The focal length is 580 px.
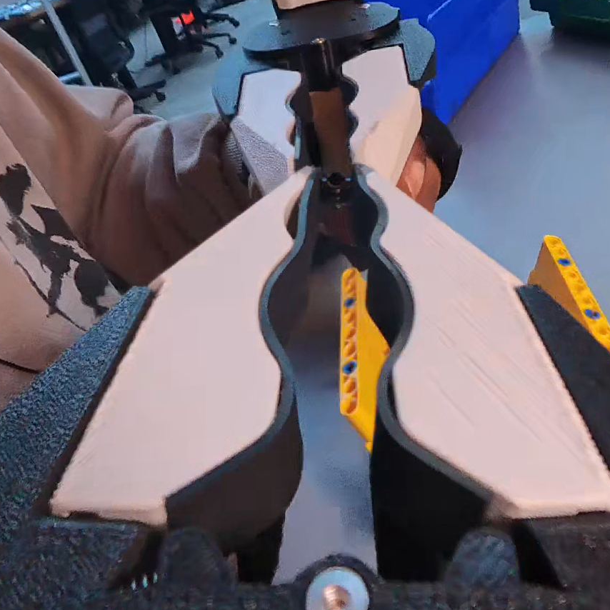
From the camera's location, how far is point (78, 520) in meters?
0.068

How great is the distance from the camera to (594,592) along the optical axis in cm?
5.8

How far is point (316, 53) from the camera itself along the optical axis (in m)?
0.232

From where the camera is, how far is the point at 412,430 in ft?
0.242

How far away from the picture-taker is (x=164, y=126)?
1.309ft

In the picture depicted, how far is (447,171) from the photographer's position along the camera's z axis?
238 mm

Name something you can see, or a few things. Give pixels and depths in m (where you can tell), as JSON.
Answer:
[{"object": "beam", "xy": [356, 346], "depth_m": 0.219}, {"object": "blue bin", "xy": [460, 4], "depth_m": 0.474}, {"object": "small dark pin", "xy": [333, 178]}]

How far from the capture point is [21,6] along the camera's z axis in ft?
9.666
